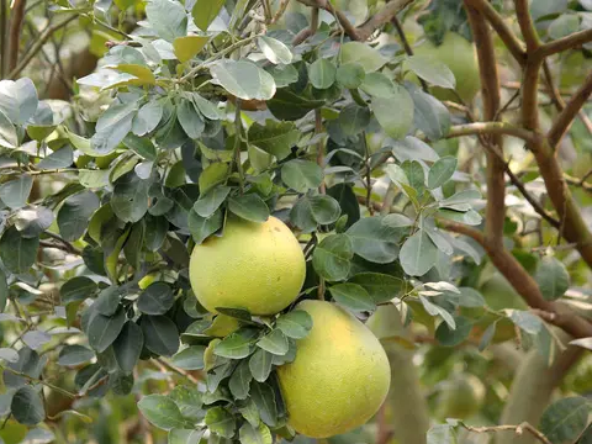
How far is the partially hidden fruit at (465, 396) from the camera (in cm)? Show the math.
Opposite edges: (439, 396), (485, 396)
True size: about 10.8 cm
Size in the image = 485 - 439 = 46 px
Focal length: about 2250 px
Depth = focal length * true size / size in the image = 2250 * 10.8 / 46 = 528.3 cm
